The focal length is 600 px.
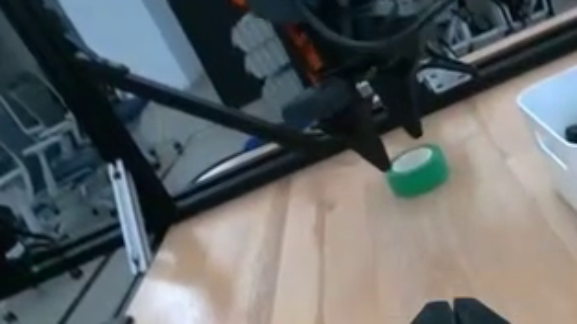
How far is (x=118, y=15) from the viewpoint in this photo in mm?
5244

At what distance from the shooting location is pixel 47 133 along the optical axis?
15.036 feet

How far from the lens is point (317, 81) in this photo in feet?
1.598

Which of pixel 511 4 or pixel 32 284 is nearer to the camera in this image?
pixel 32 284

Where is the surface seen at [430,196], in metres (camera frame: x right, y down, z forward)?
(0.134, 0.032, 0.552)

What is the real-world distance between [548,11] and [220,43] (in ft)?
9.768

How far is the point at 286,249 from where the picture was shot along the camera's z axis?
60.0 cm

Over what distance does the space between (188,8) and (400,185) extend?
4428 millimetres

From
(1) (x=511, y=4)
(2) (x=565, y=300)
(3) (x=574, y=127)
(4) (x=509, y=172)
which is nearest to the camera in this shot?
(2) (x=565, y=300)

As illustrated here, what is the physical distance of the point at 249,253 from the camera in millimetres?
634

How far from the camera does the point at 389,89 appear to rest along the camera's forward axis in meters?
0.575

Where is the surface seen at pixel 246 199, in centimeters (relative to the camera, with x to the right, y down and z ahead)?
(-5.2, 5.0, 78.8)

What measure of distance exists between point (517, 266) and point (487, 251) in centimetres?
3.6

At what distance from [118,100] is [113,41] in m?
4.728

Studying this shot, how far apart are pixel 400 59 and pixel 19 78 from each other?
4760 mm

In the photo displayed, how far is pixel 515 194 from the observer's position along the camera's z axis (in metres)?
0.482

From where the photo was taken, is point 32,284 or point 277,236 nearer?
point 277,236

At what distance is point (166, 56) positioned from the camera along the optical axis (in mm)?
5301

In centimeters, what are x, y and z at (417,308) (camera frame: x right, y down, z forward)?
(9.1, 10.4, 40.8)

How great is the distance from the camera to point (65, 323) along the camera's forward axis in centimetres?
318.4

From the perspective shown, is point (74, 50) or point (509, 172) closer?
point (509, 172)

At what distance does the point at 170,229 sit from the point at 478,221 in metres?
0.470

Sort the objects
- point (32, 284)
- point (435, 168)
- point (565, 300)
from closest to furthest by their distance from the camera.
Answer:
1. point (565, 300)
2. point (435, 168)
3. point (32, 284)
